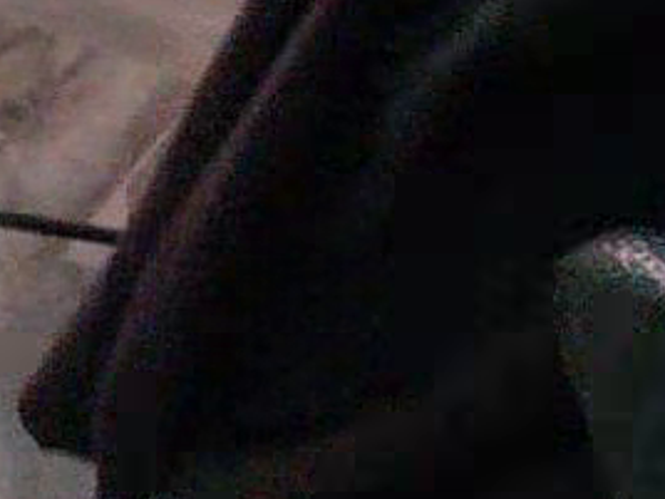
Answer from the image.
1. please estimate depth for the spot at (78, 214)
about 0.931 meters
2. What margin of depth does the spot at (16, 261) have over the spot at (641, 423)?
about 0.781 meters
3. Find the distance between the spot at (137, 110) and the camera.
about 1.043 meters
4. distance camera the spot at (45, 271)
about 0.878 meters
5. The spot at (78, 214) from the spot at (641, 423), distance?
about 0.881 meters
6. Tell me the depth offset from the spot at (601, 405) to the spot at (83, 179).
about 0.859 meters
